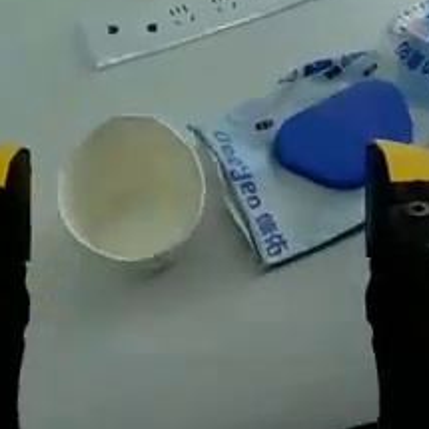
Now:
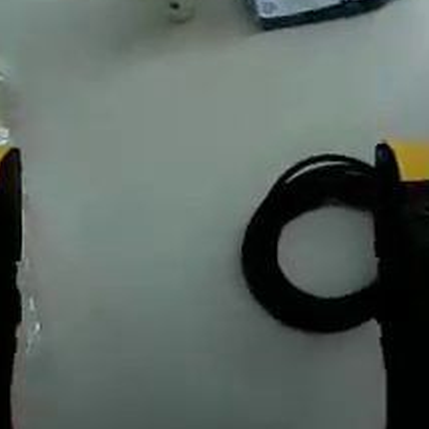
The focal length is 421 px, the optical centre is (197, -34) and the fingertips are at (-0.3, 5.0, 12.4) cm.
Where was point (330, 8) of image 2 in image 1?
[357, 226]
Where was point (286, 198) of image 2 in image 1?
out of view
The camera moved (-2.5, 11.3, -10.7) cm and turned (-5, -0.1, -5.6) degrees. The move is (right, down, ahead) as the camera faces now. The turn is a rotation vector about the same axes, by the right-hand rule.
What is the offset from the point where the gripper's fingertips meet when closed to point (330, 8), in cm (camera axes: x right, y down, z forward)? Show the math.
Same point in image 1: (357, 226)
Lens distortion: too large to triangulate
Depth ≈ 33.1 cm
Right of the camera ≈ 10.8 cm
Down from the camera ≈ 3.5 cm
From the fingertips = (right, down, depth) − fingertips = (10.8, 3.5, 33.1) − (-0.3, 5.0, 12.4) = (11.1, -1.5, 20.7) cm
Between the fingers? no
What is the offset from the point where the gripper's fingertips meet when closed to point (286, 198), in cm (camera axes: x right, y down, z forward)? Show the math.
Same point in image 1: out of view, so can't triangulate
Depth ≈ 21.1 cm
Right of the camera ≈ 5.1 cm
Down from the camera ≈ 13.3 cm
From the fingertips = (right, down, depth) − fingertips = (5.1, 13.3, 21.1) − (-0.3, 5.0, 12.4) = (5.4, 8.3, 8.7) cm
Between the fingers? no
